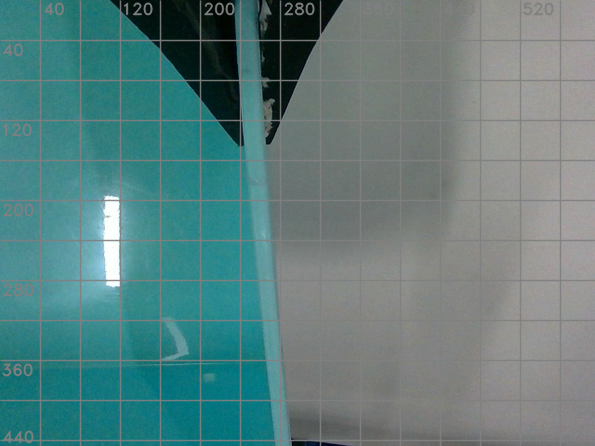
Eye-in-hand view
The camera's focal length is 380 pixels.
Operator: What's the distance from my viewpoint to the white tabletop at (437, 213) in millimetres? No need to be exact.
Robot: 262
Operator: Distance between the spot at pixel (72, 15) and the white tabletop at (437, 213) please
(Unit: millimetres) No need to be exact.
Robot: 236
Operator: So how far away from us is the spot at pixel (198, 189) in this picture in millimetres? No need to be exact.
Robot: 173
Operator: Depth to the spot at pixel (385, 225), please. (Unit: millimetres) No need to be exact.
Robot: 271
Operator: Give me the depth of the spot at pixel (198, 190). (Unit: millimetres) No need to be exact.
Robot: 174
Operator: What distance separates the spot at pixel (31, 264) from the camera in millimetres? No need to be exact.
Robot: 190
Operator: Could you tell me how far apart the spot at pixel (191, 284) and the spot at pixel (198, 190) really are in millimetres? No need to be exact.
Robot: 49
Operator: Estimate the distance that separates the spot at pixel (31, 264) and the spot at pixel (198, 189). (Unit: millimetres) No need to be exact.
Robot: 99
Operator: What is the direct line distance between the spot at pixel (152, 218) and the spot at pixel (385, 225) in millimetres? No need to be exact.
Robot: 163
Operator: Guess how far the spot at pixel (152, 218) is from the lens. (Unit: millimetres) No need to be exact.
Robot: 179
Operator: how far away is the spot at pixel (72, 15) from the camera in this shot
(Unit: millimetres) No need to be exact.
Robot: 156
